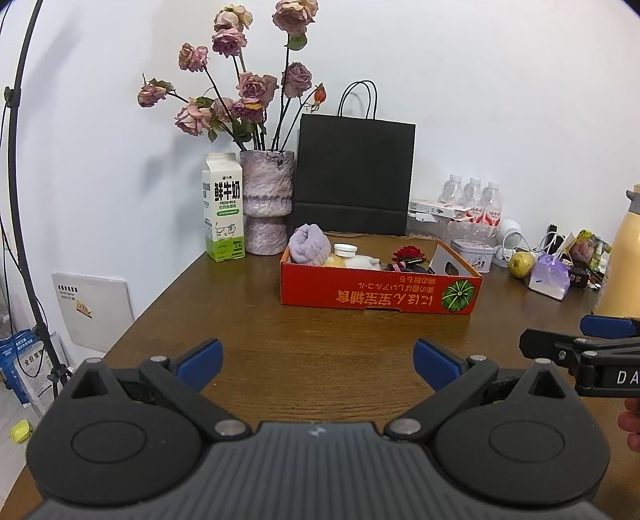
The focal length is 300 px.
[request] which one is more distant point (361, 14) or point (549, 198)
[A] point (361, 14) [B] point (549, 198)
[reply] B
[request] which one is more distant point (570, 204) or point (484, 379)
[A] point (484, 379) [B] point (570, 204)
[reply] B
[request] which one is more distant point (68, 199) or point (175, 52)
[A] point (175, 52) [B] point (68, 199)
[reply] B
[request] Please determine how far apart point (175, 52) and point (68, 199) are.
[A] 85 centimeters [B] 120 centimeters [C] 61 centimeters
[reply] C
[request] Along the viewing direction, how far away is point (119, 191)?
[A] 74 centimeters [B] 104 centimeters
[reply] A
